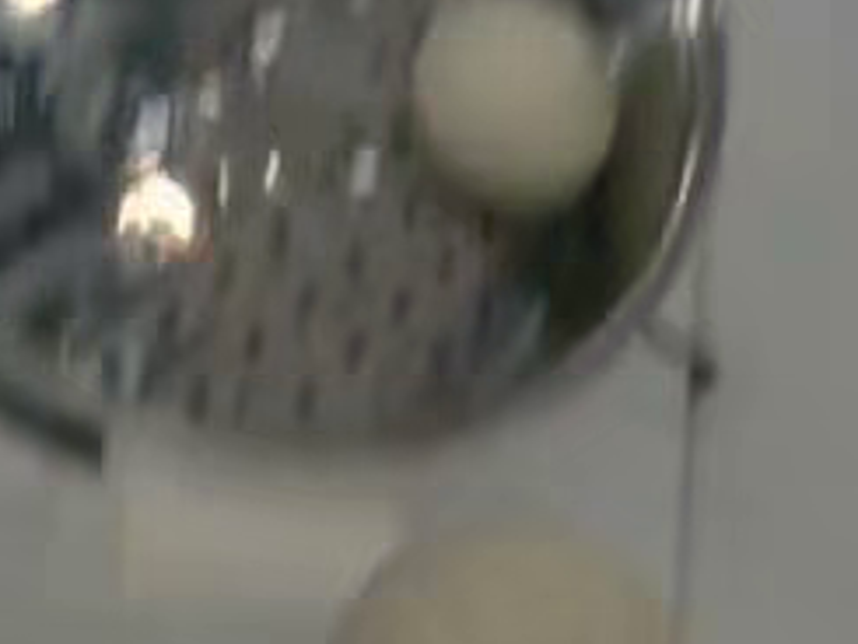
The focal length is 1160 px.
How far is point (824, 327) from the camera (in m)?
0.58
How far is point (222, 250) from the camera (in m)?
0.36
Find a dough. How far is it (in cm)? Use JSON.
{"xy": [513, 71], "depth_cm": 37.1}
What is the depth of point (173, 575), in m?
0.30
